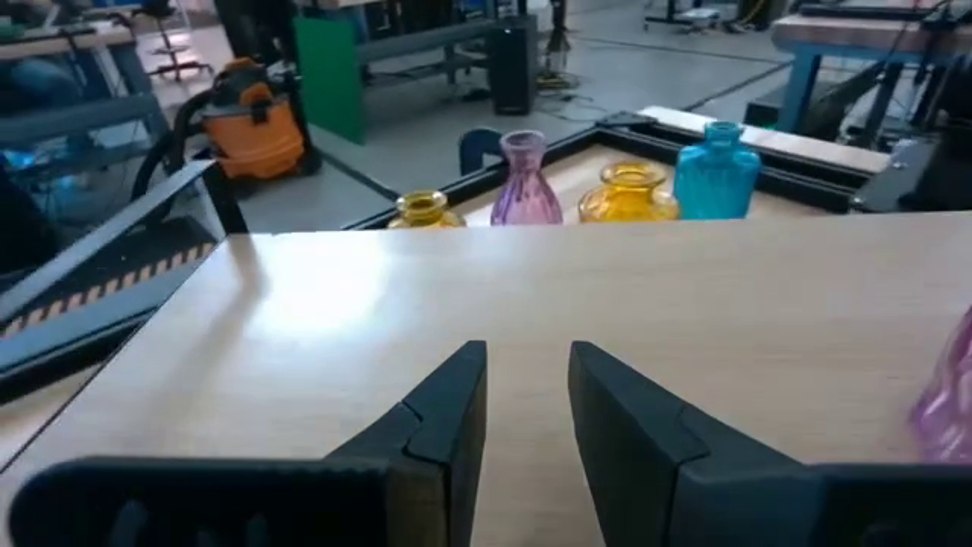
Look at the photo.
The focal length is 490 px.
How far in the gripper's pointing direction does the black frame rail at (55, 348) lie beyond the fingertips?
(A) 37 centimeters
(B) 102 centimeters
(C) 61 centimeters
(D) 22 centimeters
D
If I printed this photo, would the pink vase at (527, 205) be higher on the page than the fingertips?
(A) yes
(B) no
A
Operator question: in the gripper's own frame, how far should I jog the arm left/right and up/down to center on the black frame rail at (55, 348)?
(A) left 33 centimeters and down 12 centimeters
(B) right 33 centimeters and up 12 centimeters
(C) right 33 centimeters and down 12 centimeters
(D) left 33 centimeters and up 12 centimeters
A
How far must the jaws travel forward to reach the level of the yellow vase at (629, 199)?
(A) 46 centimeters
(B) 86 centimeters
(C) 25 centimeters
C
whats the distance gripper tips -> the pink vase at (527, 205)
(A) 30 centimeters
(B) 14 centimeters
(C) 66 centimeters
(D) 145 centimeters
A
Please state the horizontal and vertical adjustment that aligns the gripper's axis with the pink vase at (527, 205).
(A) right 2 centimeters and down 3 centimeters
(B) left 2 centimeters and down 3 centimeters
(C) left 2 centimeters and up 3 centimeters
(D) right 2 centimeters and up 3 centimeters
A
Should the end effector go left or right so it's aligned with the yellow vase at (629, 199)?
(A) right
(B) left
A
